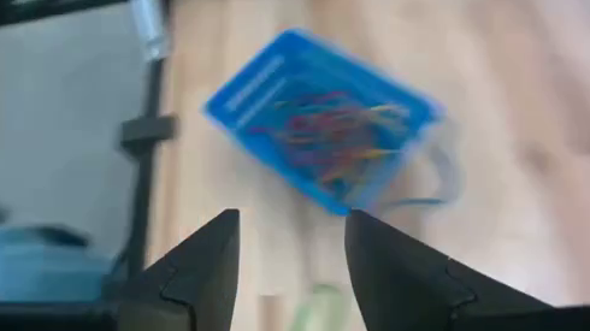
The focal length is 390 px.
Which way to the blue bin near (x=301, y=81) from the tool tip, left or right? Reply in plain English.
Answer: Right!
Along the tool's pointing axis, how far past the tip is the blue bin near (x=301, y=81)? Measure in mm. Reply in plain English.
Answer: 289 mm ahead.
